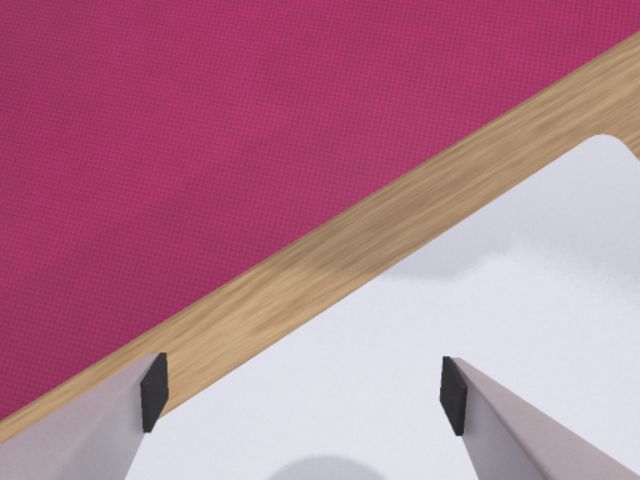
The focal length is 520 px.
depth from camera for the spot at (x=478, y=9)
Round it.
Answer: Approx. 125 cm
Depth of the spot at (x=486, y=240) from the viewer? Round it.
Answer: Approx. 26 cm
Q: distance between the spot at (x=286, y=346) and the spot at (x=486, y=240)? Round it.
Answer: Approx. 11 cm
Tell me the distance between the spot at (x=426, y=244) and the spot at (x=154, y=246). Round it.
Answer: Approx. 102 cm
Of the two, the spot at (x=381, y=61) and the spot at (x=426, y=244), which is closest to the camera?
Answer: The spot at (x=426, y=244)
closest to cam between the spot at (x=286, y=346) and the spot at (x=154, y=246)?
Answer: The spot at (x=286, y=346)
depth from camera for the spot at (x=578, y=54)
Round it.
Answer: Approx. 121 cm
